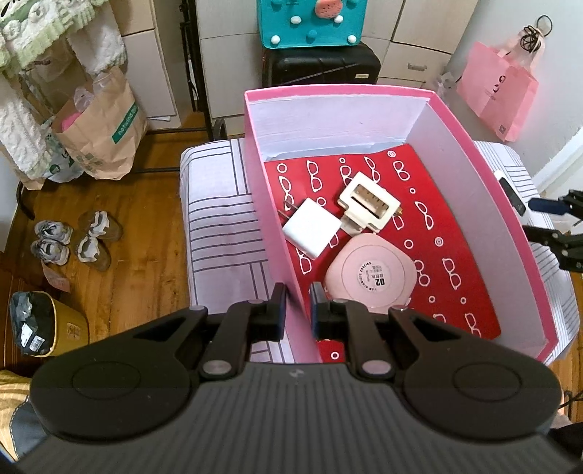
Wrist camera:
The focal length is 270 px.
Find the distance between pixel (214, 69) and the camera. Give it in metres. 0.839 metres
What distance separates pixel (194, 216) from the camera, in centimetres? 26.6 centimetres
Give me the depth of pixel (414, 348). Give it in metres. 0.064 metres
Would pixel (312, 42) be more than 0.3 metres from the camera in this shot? yes
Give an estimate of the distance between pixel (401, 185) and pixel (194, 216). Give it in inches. 8.9 inches
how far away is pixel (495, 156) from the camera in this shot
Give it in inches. 15.2 inches
